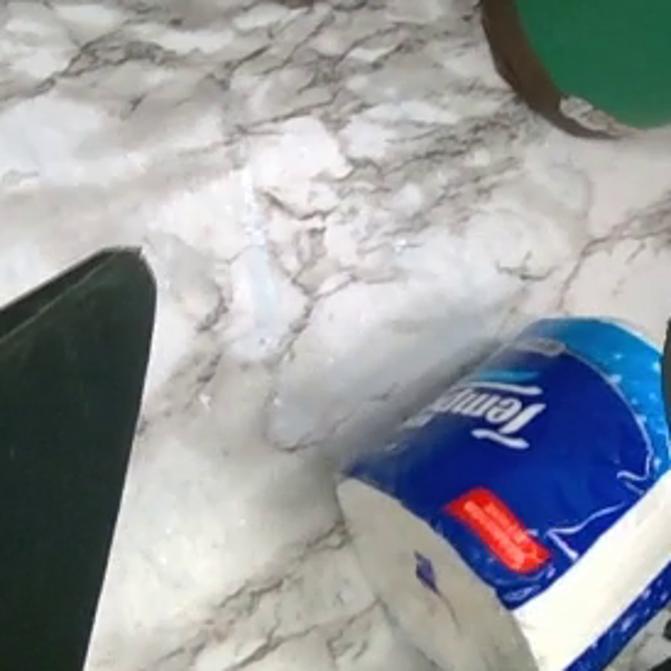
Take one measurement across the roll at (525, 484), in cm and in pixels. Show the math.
True size: about 9.8 cm
Edge pixels: (452, 389), (638, 630)
Size in pixels = sqrt((638 - 452)^2 + (630 - 389)^2) = 304 px
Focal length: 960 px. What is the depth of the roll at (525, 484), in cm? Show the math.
Depth = focal length * true size / size in pixels = 960 * 9.8 / 304 = 30.9 cm
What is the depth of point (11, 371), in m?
0.105
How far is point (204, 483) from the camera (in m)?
0.349
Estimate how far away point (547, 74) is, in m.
0.425
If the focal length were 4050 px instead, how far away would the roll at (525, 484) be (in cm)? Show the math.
Depth = focal length * true size / size in pixels = 4050 * 9.8 / 304 = 130.6 cm
